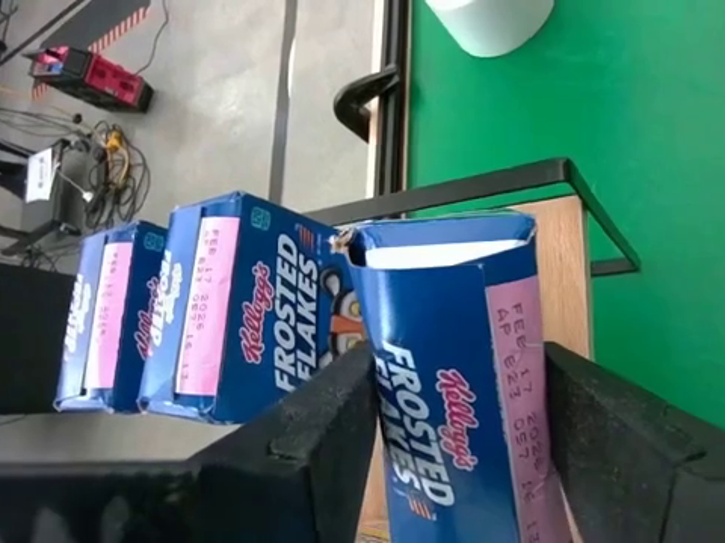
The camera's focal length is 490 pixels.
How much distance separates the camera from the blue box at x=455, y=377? Approx. 8.5 cm.
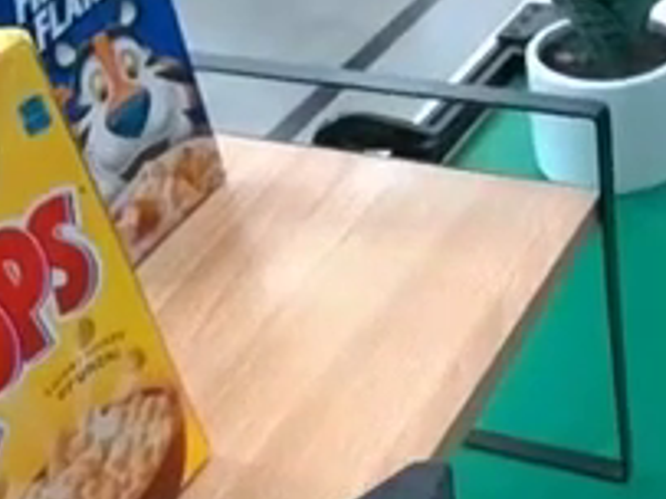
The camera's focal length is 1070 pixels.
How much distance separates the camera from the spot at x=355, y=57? Approx. 293.8 cm.
